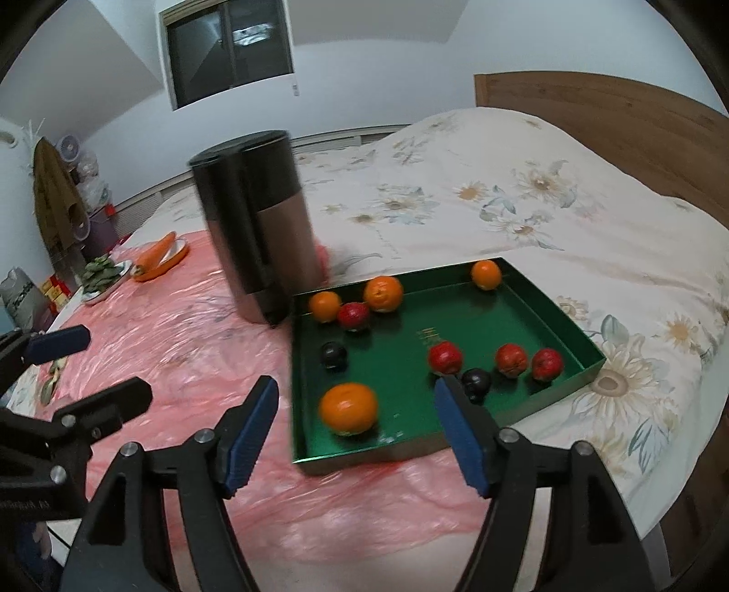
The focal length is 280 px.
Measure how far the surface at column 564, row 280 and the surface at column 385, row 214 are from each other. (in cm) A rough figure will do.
about 38 centimeters
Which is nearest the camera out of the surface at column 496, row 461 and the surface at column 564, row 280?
the surface at column 496, row 461
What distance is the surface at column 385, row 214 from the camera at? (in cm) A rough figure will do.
about 57 centimeters
